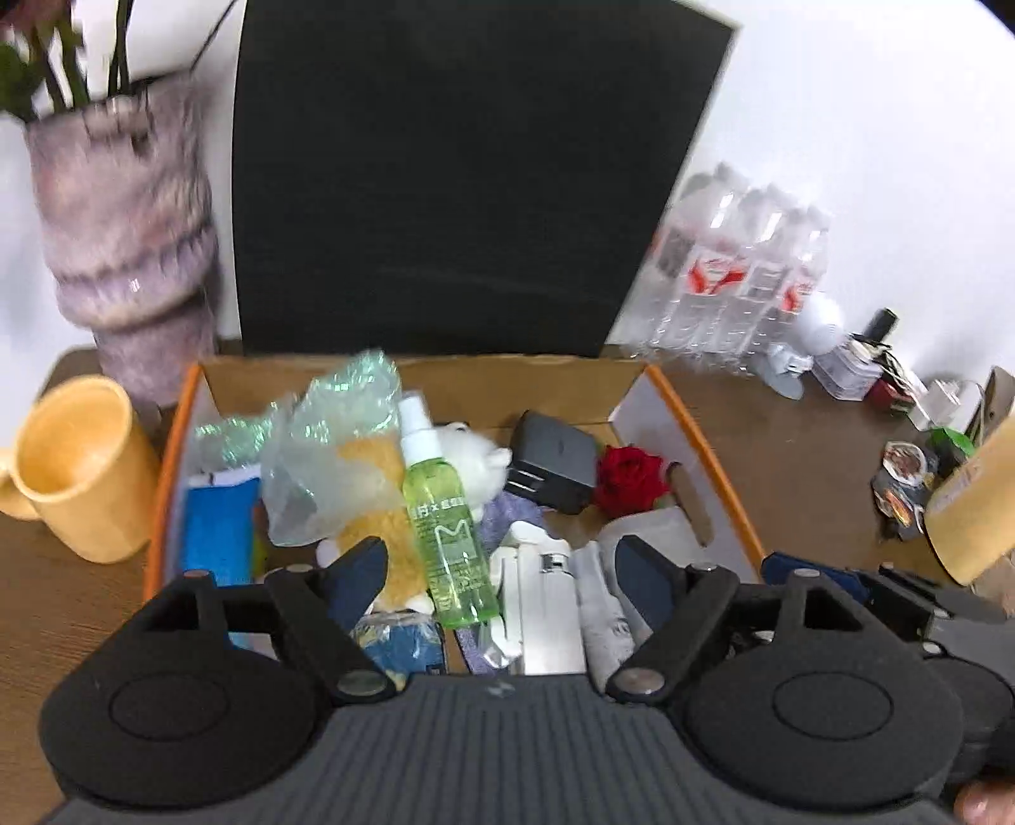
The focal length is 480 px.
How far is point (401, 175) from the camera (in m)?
0.220
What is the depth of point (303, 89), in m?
0.172
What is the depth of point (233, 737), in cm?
4.2
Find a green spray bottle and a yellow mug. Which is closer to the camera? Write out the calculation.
Green spray bottle: at (452, 556), depth ~ 22.6 cm
Yellow mug: at (103, 482), depth ~ 18.4 cm
Depths: 18.4 < 22.6
Answer: yellow mug
